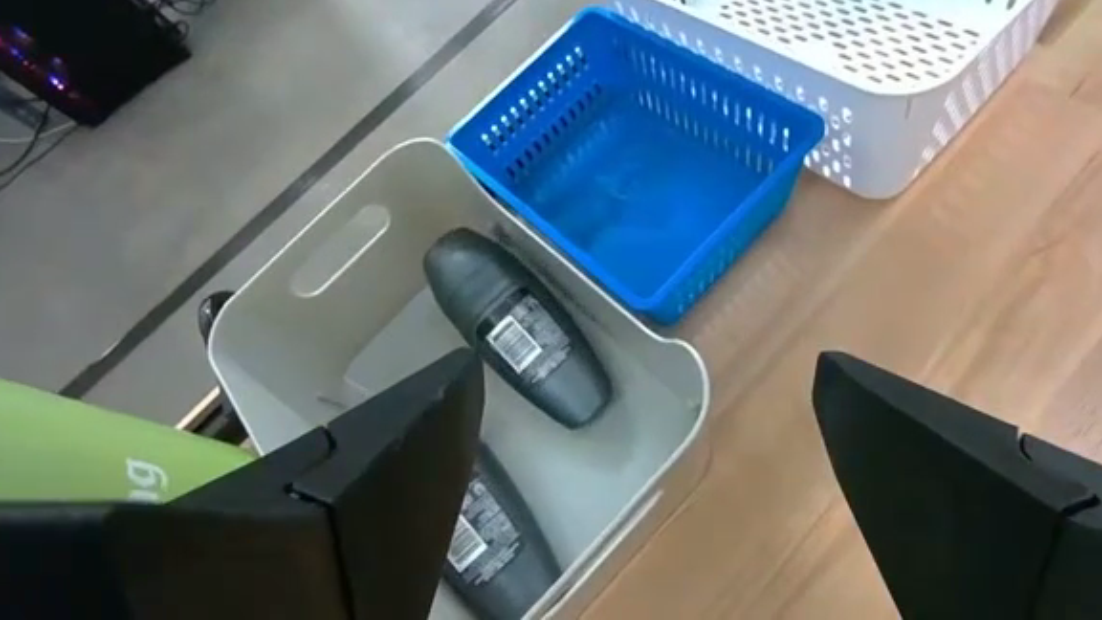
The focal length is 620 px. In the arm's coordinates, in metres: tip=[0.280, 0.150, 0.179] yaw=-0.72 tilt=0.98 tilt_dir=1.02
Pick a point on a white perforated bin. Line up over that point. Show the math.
White perforated bin: at (882, 23)
Spot straight below the gripper: (721, 565)
Gap right in the picture: about 0.120 m
Gap up in the picture: about 0.261 m
Picture right, in the arm's axes = (cos(yaw), sin(yaw)) = (cos(-0.72), sin(-0.72)) = (0.752, -0.659)
Picture up, in the arm's axes = (-sin(yaw), cos(yaw)) = (0.659, 0.752)
Move = gap right * picture right + gap up * picture up = 0.120 * (0.752, -0.659) + 0.261 * (0.659, 0.752) = (0.262, 0.117) m
Target = tip + move = (0.280, 0.150) + (0.262, 0.117) = (0.542, 0.267) m
Length of the move = sqrt(0.262^2 + 0.117^2) = 0.287 m
Lined up before moving (within 0.02 m)? 0.287 >= 0.02, so no
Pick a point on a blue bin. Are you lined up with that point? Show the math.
Blue bin: at (636, 148)
Spot straight below the gripper: (721, 565)
Gap right in the picture: about -0.022 m
Gap up in the picture: about 0.212 m
Picture right, in the arm's axes = (cos(yaw), sin(yaw)) = (cos(-0.72), sin(-0.72)) = (0.752, -0.659)
Picture up, in the arm's axes = (-sin(yaw), cos(yaw)) = (0.659, 0.752)
Move = gap right * picture right + gap up * picture up = -0.022 * (0.752, -0.659) + 0.212 * (0.659, 0.752) = (0.123, 0.174) m
Target = tip + move = (0.280, 0.150) + (0.123, 0.174) = (0.403, 0.324) m
Length of the move = sqrt(0.123^2 + 0.174^2) = 0.213 m
Lined up (within 0.02 m)? 0.213 >= 0.02, so no
